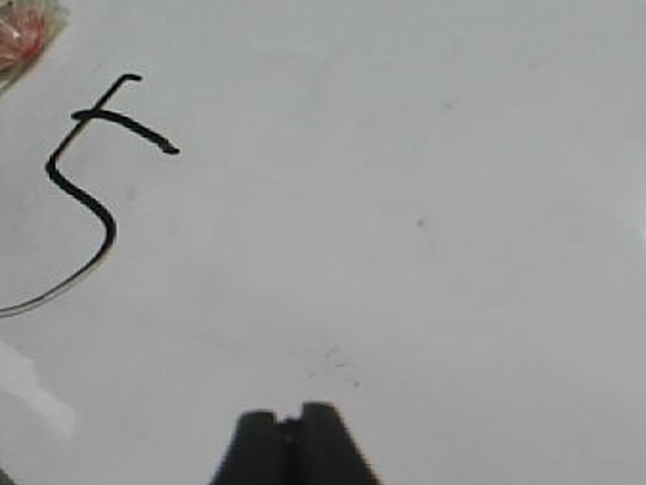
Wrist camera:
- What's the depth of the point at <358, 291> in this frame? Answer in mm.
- 290 millimetres.
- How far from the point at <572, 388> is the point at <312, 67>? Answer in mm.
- 139 millimetres.
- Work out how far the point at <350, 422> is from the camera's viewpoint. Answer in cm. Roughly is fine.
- 28 centimetres.
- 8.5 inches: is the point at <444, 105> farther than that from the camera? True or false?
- True.
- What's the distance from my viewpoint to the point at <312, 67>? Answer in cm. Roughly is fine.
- 32 centimetres.
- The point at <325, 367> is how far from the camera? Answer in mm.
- 284 millimetres.
